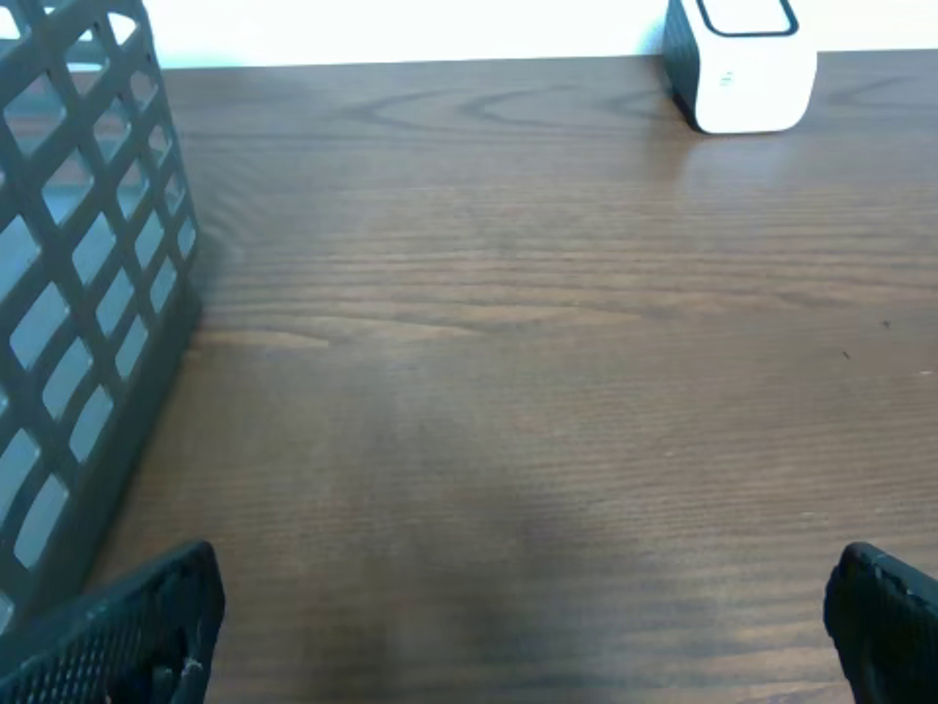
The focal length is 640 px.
- What distance lies between the white scanner and the tips of the gripper? I need it in centimetres.
- 43.7 cm
